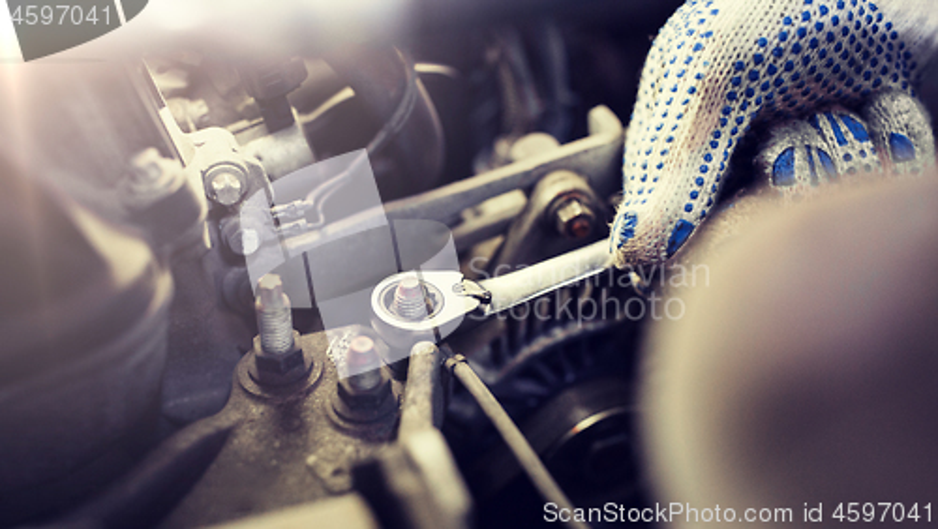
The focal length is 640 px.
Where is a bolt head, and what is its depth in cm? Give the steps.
Location: (278, 364)
Edge pixels: (250, 368), (308, 362)
Apparent span = sqrt((308 - 250)**2 + (368 - 362)**2) = 58 px
Real span ~ 1.9 cm
Depth = focal length * real span / apparent span = 640 * 1.9 / 58 = 21.0 cm
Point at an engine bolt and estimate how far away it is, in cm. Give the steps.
Location: (274, 316)
Edge pixels: (269, 274), (278, 353)
Apparent span = sqrt((278 - 269)**2 + (353 - 274)**2) = 80 px
Real span ~ 2.4 cm
Depth = focal length * real span / apparent span = 640 * 2.4 / 80 = 19.2 cm
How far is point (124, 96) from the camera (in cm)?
18.0
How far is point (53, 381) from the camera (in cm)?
16.3
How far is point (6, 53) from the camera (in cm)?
17.2
